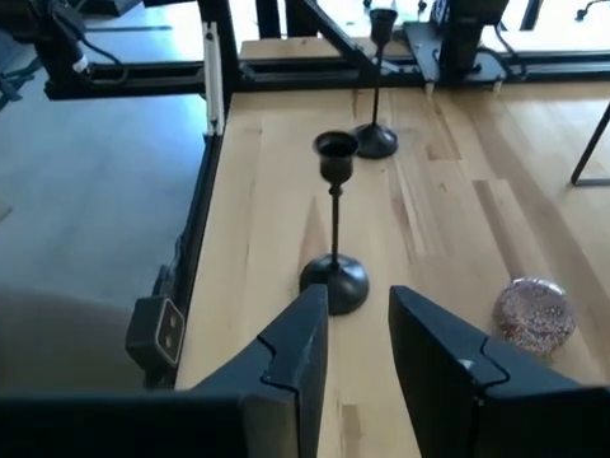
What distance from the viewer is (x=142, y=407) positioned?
0.114ft

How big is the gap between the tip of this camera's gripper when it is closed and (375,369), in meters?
0.265

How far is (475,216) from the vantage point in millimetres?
457

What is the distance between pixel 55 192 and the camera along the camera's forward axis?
5.805 feet

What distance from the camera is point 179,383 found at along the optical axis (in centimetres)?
35.1

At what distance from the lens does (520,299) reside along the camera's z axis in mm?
340

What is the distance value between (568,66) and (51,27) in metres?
0.782

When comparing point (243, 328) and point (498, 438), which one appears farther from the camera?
point (243, 328)

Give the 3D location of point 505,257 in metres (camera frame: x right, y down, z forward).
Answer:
(0.209, 0.030, 0.418)

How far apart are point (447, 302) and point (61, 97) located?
644 mm

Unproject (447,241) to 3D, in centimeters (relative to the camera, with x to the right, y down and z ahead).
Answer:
(15.5, 1.3, 43.7)

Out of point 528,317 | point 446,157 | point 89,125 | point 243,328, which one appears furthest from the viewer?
point 89,125

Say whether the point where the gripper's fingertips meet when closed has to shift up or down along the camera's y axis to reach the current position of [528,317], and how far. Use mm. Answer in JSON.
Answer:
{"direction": "down", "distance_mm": 54}

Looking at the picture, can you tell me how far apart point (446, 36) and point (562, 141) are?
230mm

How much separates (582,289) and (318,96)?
44.1 centimetres

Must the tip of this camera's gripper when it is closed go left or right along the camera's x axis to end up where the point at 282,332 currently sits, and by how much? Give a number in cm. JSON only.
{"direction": "left", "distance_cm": 2.0}

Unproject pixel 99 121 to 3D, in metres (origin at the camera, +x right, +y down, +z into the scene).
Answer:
(-1.030, -0.541, 2.110)

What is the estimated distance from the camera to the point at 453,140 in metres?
0.551

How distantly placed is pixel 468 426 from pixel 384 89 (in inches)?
25.05

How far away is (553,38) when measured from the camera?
0.709 m

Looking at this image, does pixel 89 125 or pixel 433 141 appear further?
pixel 89 125

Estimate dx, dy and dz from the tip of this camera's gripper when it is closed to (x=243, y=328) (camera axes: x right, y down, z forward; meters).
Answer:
(-0.072, 0.073, 0.273)

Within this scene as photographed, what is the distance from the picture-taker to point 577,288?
0.389 m

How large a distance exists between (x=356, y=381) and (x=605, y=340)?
0.749 feet

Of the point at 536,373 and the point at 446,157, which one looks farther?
the point at 446,157

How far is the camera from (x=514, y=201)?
470mm

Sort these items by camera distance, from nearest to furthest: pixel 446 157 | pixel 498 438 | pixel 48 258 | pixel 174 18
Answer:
pixel 498 438, pixel 446 157, pixel 48 258, pixel 174 18
